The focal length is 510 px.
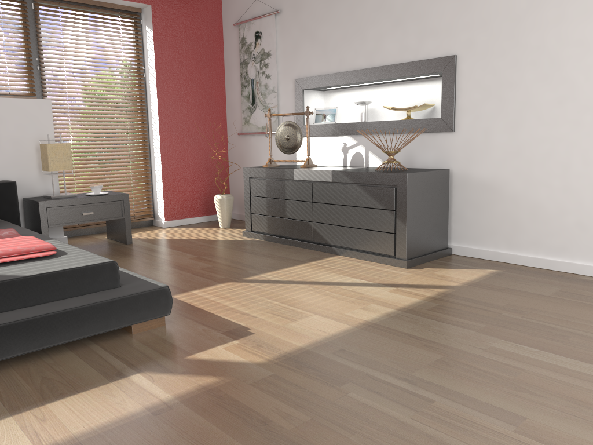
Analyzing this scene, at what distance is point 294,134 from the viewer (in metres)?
4.25

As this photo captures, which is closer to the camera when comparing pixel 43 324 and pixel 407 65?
pixel 43 324

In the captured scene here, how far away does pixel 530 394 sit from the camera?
5.41 feet

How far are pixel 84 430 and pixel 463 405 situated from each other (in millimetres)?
1141

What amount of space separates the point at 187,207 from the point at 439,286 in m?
3.11

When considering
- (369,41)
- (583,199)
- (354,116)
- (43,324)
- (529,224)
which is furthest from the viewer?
(354,116)

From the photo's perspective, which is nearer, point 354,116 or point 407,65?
point 407,65

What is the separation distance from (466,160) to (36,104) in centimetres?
334

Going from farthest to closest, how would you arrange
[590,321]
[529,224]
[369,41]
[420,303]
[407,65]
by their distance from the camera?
[369,41] > [407,65] > [529,224] > [420,303] > [590,321]

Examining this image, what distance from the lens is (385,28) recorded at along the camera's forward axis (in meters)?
3.87

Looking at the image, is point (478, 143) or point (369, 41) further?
point (369, 41)

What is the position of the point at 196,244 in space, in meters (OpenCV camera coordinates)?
(-0.82, 0.18, 4.21)

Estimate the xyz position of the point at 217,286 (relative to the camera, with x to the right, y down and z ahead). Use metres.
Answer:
(-0.46, 0.37, 2.97)

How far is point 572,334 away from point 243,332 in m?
1.39

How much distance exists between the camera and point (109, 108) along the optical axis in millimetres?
4802

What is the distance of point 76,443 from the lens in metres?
1.43

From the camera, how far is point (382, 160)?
159 inches

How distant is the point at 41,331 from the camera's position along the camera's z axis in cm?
196

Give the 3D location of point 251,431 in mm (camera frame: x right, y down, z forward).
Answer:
(-131, 600, 1475)

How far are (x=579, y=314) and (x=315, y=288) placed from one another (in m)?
1.31

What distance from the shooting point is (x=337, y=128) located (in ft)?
14.2

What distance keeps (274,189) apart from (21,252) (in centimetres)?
216

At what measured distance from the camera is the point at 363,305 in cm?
258
